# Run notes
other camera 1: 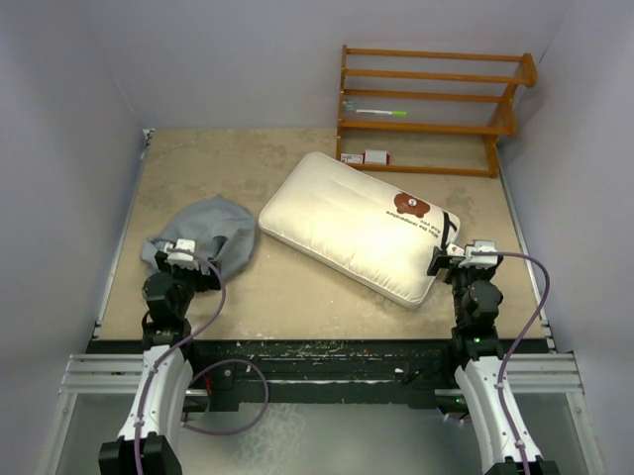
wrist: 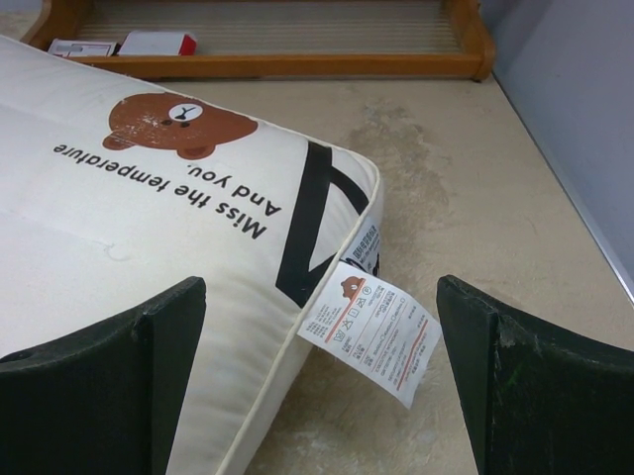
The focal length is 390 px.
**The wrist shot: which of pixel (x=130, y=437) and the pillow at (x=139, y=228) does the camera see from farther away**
pillow at (x=139, y=228)

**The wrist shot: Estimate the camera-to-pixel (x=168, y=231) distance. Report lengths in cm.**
19.4

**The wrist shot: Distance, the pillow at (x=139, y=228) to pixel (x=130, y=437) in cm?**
12.5

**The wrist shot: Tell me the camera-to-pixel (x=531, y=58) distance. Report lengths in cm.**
44.0

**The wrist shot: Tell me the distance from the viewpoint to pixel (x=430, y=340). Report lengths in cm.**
21.2

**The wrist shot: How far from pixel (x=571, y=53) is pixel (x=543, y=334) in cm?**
40.7

